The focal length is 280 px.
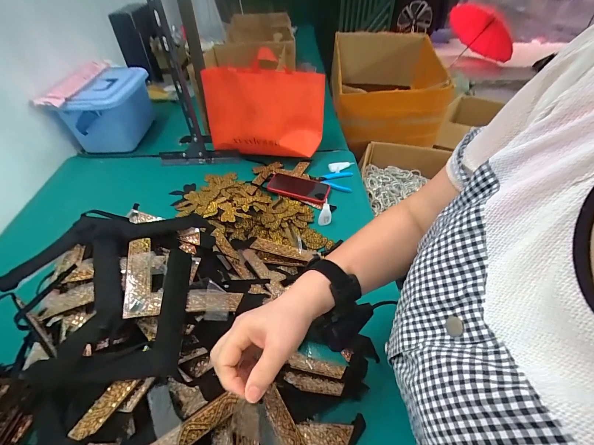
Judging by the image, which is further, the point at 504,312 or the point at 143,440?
the point at 143,440

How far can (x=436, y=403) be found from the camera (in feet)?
0.628

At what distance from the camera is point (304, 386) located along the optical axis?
0.429 metres

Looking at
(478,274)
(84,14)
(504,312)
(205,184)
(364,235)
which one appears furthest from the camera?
(84,14)

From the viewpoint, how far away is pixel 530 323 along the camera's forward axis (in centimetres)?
17.8

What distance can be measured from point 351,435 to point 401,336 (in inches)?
10.09

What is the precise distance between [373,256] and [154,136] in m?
1.043

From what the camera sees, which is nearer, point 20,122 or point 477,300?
point 477,300

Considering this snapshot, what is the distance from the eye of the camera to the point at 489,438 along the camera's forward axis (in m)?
0.159

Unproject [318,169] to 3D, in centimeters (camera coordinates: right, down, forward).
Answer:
(6.3, -15.3, 81.2)

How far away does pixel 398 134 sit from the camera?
104.3 centimetres

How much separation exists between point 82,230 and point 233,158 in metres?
0.471

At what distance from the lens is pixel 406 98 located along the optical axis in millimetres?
947

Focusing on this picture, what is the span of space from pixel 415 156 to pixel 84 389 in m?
1.146

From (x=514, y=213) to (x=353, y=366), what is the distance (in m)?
0.372

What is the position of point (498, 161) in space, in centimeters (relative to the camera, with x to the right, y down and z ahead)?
(15.8, -4.8, 22.1)

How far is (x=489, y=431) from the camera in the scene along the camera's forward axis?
0.526 ft

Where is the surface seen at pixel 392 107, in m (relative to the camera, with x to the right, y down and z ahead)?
(0.325, -0.393, 0.957)

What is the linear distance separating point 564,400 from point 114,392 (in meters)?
0.413

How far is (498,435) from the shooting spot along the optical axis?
15.6 cm

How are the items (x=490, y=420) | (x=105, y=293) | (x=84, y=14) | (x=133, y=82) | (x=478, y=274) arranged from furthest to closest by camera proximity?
1. (x=84, y=14)
2. (x=133, y=82)
3. (x=105, y=293)
4. (x=478, y=274)
5. (x=490, y=420)

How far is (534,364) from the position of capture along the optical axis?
16.7 cm

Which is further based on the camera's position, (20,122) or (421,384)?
(20,122)
